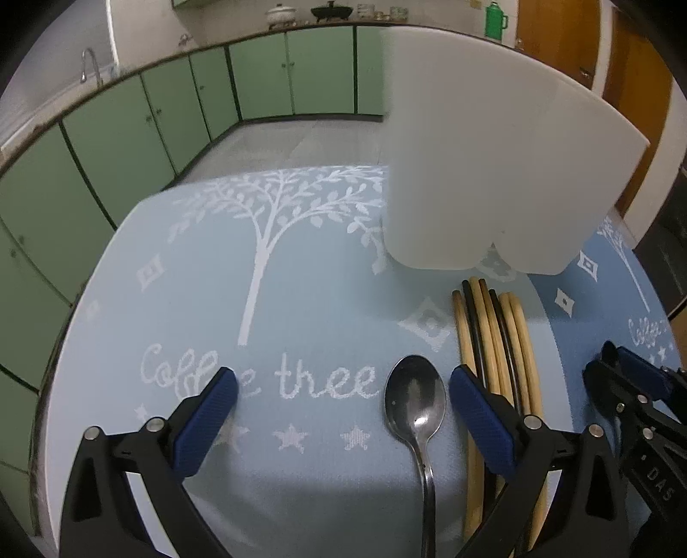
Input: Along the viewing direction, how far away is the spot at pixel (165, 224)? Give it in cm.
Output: About 18.4 cm.
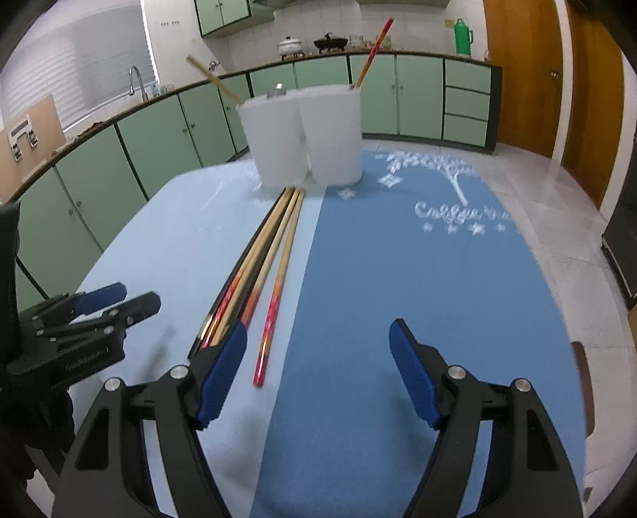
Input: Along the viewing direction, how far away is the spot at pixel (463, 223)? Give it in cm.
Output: About 22.7 cm.
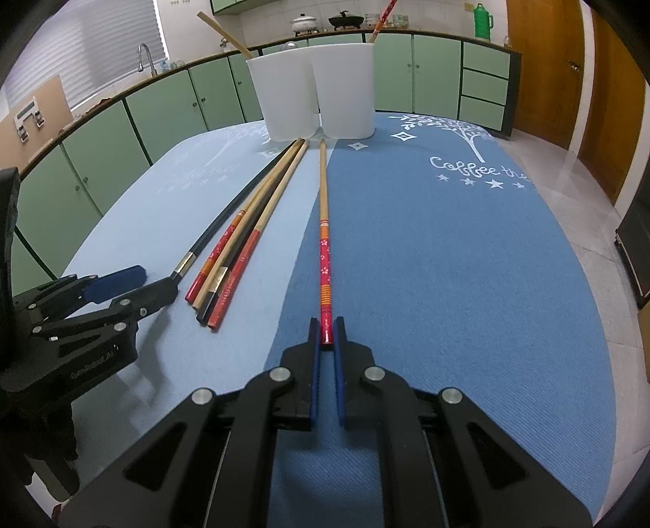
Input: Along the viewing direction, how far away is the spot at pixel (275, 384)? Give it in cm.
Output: About 7.1 cm.
